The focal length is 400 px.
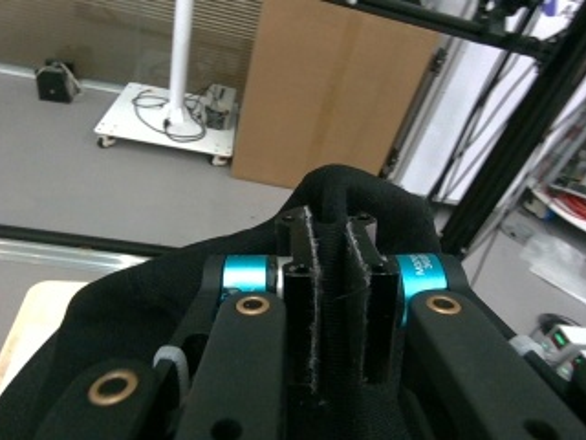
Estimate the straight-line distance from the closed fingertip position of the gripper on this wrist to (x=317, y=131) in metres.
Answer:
1.83

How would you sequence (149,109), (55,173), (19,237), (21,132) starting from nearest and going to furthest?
1. (19,237)
2. (55,173)
3. (21,132)
4. (149,109)

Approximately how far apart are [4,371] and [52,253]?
1076 mm

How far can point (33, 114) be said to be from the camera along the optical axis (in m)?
2.04

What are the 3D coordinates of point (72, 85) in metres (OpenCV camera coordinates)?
(-1.278, -0.780, 2.255)

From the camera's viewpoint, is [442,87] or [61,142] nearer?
[442,87]

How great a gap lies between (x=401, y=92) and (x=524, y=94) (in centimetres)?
68.7

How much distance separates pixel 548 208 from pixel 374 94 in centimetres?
154.3

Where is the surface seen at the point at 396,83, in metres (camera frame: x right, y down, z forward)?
(0.454, -0.601, 1.761)

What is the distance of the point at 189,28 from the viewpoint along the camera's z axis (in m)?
2.03

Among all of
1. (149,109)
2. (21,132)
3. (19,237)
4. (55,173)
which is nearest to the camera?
(19,237)

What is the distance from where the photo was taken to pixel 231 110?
222.3 cm

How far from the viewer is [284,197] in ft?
6.60

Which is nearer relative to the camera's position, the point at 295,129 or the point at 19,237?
the point at 19,237

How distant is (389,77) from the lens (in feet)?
5.72

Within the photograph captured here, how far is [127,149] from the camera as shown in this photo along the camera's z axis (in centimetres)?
200.3

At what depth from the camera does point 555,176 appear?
2.64 meters

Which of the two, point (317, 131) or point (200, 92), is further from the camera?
point (200, 92)

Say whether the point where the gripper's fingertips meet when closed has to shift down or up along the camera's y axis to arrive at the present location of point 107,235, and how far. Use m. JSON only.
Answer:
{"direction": "down", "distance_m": 0.054}

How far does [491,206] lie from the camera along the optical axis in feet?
4.26

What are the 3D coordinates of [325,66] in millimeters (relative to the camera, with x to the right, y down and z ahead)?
(136, -654, 1702)

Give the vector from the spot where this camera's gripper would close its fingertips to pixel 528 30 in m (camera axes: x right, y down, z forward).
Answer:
(0.597, -0.493, 0.917)

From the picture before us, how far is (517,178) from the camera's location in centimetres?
123.8

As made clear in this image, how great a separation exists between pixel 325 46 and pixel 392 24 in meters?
0.28

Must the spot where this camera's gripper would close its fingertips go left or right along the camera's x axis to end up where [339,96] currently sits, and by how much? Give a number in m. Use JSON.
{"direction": "right", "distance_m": 0.202}

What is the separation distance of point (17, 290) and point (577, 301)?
94.60 inches

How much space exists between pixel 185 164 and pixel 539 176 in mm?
2261
